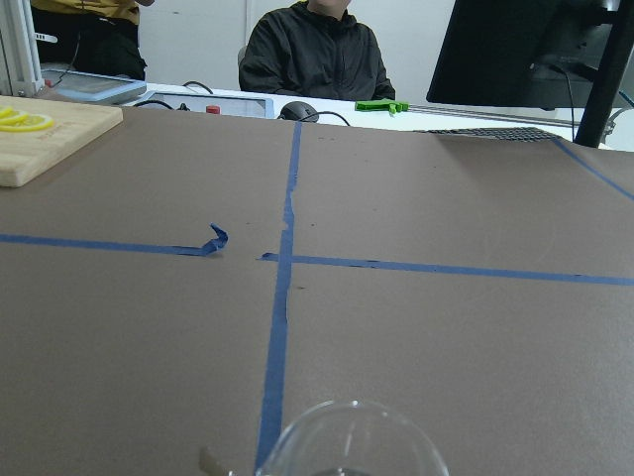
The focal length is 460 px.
the depth at point (516, 316)? About 30.8 cm
Can you tell me which is farther away, point (15, 356) or point (17, 223)? Point (17, 223)
how much deeper in the frame is point (5, 114) than point (155, 251) About 16.0 cm
Find the distance between point (389, 97) and the camera. About 163.7 cm
Report the depth value at point (222, 459). About 19.4 cm
Tell me how far it is between point (516, 316) and point (17, 223). About 37.2 cm
